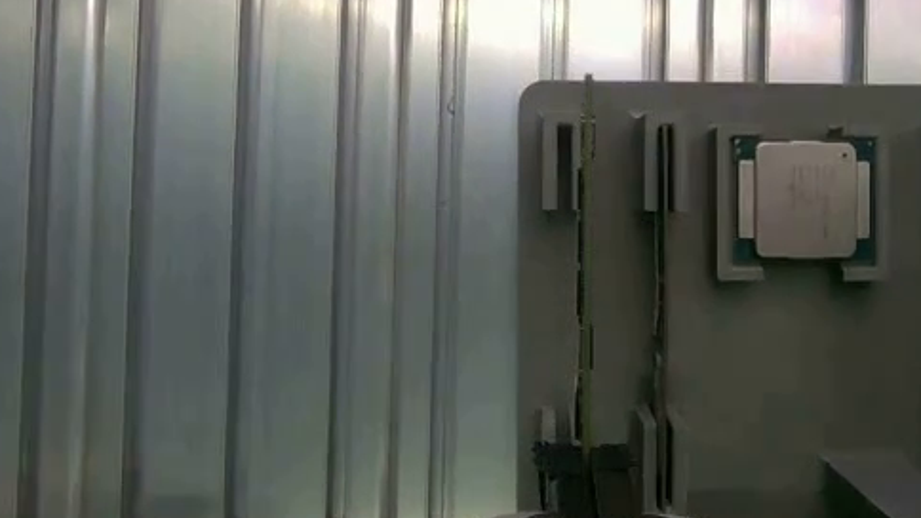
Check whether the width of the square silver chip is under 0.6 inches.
No
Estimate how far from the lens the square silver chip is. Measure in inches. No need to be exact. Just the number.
11
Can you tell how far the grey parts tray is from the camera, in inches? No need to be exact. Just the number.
11
